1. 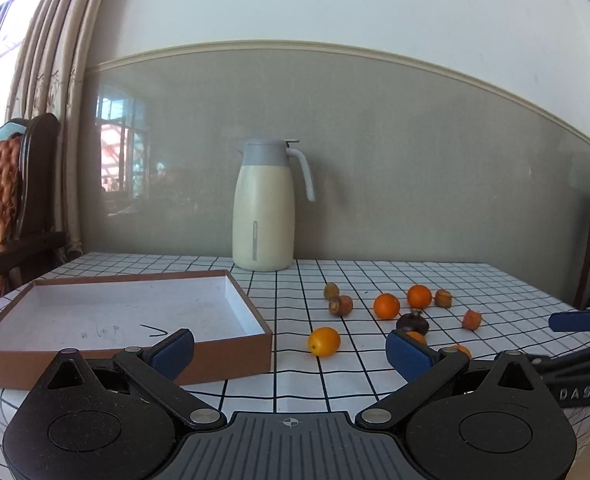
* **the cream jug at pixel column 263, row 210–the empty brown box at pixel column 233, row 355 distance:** 0.37 metres
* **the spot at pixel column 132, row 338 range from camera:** 0.31 metres
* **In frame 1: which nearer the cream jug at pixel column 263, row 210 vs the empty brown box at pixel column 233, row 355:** The empty brown box
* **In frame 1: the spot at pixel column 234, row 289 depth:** 0.40 metres
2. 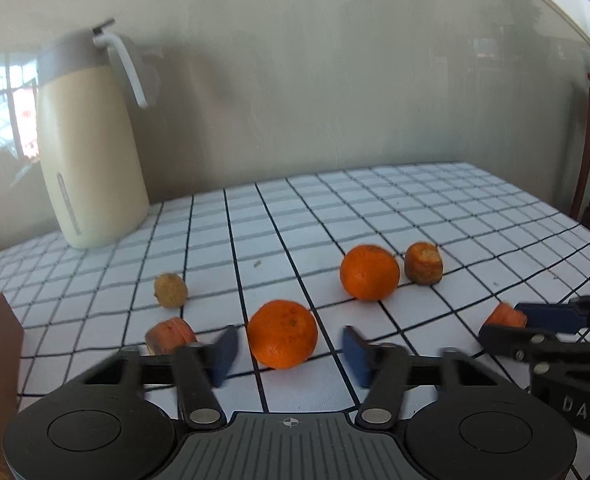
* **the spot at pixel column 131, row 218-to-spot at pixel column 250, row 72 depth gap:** 0.07 metres
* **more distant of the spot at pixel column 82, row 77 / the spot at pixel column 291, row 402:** The spot at pixel column 82, row 77
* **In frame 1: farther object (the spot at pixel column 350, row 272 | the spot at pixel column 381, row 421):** The spot at pixel column 350, row 272
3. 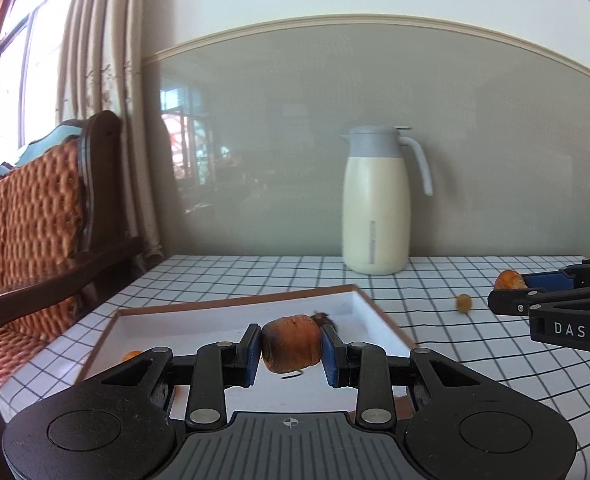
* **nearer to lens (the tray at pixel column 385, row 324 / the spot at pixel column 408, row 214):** The tray at pixel column 385, row 324
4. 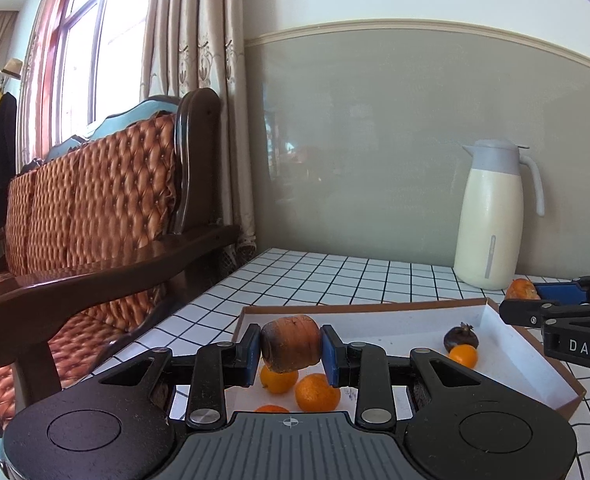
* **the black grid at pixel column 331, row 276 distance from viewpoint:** 0.56 metres
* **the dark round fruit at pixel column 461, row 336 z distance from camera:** 0.29 metres
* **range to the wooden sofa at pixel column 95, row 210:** 0.70 metres
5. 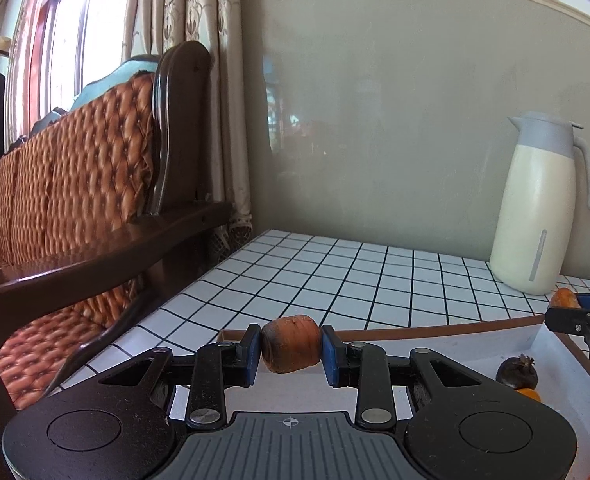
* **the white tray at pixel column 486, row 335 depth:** 0.22 metres
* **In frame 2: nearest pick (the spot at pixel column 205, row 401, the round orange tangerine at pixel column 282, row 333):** The spot at pixel column 205, row 401
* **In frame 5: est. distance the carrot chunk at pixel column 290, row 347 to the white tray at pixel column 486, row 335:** 0.21 metres
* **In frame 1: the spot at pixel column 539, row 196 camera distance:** 0.77 metres
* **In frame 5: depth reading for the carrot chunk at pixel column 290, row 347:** 0.12 metres
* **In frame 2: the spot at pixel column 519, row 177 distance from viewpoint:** 0.64 metres
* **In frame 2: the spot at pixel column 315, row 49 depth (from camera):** 0.40 metres
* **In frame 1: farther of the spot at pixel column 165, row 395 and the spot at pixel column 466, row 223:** The spot at pixel column 466, row 223
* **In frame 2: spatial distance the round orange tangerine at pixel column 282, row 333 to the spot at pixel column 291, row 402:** 0.04 metres
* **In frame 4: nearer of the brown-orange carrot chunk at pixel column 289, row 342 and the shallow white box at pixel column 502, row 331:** The brown-orange carrot chunk
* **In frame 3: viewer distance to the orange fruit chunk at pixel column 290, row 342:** 0.13 metres
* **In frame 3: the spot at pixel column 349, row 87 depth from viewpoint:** 0.60 metres
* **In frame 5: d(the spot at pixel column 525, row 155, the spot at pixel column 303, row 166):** 0.42 metres
